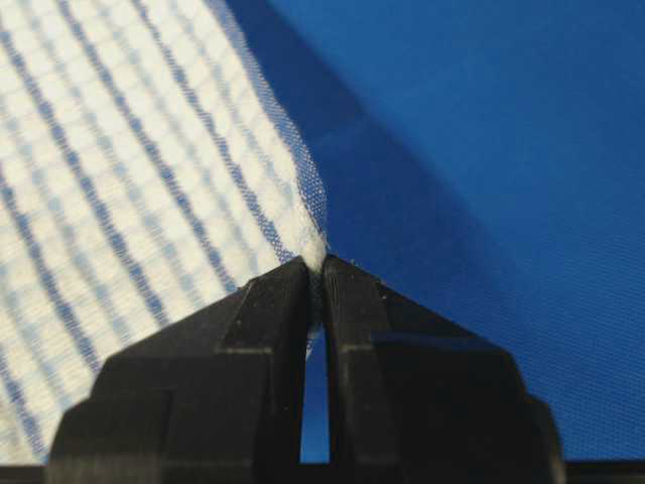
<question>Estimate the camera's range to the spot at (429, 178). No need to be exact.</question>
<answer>approx. 9 inches</answer>
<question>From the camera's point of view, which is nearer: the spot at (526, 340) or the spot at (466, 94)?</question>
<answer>the spot at (526, 340)</answer>
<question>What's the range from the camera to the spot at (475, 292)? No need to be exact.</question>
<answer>approx. 8 inches</answer>
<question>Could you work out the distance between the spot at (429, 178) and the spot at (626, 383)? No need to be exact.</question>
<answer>approx. 4 inches</answer>
